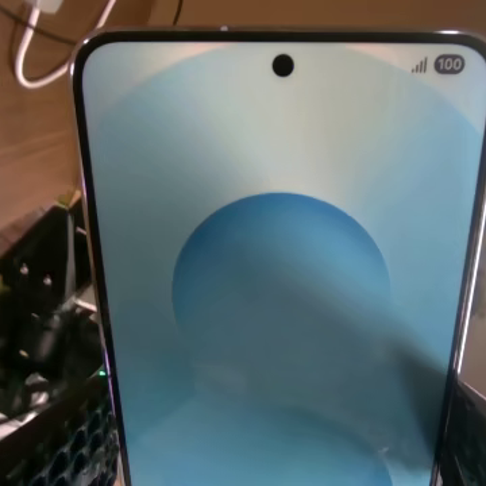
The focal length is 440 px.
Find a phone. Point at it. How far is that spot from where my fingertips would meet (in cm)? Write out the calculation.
Where the fingertips would meet: pixel (277, 399), depth ≈ 9.5 cm
Phone: pixel (285, 147), depth ≈ 7.5 cm
Ahead = object depth − fingertip depth = 7.5 − 9.5 = -2.0 cm
Right of the fingertips ≈ 0.2 cm
Down from the fingertips ≈ -5.0 cm
Total distance = √(ahead² + right² + down²) = √((-2.0)² + 0.2² + (-5.0)²) = 5.4 cm
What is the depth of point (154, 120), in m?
0.074
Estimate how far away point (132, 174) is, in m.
0.077
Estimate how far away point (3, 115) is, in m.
0.544
